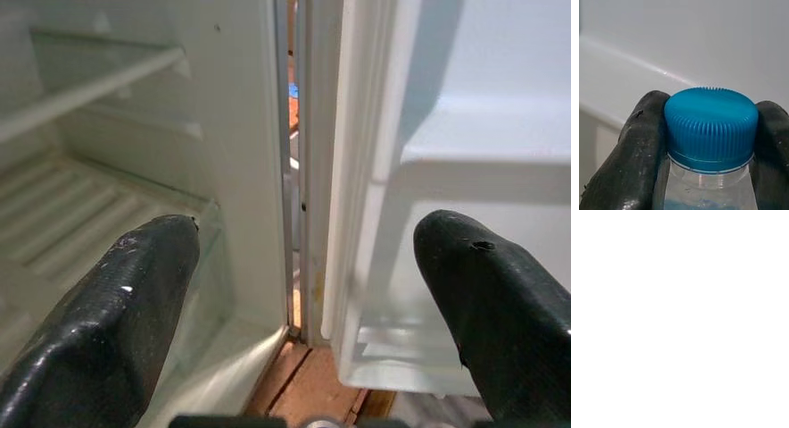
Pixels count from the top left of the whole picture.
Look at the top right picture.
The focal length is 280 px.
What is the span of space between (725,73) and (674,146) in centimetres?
11.7

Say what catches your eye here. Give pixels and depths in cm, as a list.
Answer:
- bottle [709, 129]: 7.7 cm

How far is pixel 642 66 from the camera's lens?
22.1 centimetres

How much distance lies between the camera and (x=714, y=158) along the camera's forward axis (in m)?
0.080

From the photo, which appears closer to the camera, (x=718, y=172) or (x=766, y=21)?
(x=718, y=172)

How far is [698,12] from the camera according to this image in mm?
181

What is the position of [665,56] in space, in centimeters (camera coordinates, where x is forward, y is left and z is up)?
(21.0, 1.4, 3.7)

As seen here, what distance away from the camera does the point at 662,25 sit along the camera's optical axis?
0.654 feet

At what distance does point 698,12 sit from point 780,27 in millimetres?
53

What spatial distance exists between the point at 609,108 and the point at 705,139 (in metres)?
0.115

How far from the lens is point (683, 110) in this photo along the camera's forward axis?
0.277 ft

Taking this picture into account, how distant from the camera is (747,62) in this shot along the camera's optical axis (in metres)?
0.178

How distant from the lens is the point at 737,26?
17.2cm

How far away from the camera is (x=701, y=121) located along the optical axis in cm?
7.8

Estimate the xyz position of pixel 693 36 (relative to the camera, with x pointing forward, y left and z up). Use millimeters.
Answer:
(191, -7, 47)

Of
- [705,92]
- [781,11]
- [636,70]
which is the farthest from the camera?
[636,70]

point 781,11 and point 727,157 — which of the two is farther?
point 781,11

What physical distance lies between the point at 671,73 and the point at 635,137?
0.147m
